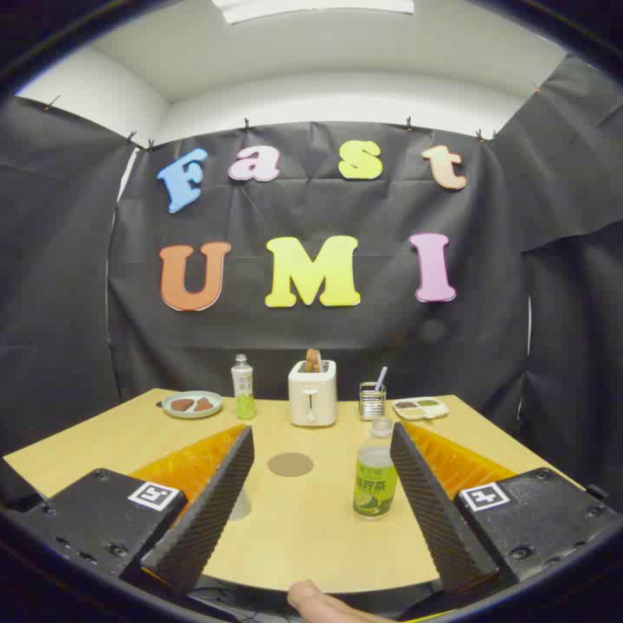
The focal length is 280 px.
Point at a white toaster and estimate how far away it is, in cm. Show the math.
Position in the image: (313, 396)
Edge pixels: (288, 393), (336, 393)
Size in pixels = 336 - 288 = 48 px
True size ≈ 12.7 cm
Depth = focal length * true size / size in pixels = 280 * 12.7 / 48 = 74.1 cm
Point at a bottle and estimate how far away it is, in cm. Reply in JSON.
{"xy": [375, 481], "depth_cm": 31.7}
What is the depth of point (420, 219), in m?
1.03
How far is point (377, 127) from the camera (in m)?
1.05
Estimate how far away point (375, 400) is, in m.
0.78
